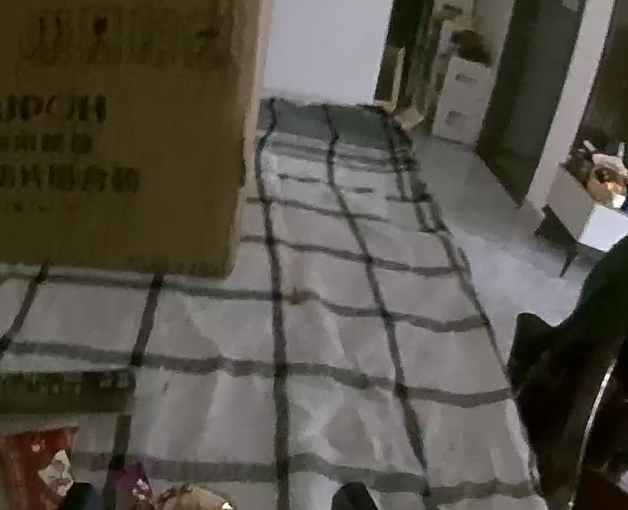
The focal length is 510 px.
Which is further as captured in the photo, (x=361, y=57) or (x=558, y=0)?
(x=558, y=0)

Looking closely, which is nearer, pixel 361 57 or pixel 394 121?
pixel 394 121

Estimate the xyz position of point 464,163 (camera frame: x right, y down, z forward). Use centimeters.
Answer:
(94.4, -59.0, 308.0)

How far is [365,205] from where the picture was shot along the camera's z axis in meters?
0.368

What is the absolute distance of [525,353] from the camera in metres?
0.378

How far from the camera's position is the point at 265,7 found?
0.194 metres

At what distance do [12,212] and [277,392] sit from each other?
15.2 centimetres

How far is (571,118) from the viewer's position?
2220 millimetres

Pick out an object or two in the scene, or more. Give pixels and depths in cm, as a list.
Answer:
- white checked tablecloth [293, 298]: 25.4 cm

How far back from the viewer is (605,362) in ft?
0.998

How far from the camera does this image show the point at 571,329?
1.143 ft

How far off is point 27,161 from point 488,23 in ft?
12.360

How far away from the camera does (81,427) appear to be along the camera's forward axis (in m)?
0.161

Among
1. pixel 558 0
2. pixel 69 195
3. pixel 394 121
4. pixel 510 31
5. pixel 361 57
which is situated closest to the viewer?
pixel 69 195

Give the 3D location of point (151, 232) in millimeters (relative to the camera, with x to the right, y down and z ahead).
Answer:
(-76, -12, 234)

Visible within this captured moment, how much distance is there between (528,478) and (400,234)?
0.191 meters

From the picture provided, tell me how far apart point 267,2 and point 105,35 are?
0.066 meters

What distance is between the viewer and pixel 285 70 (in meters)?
1.336
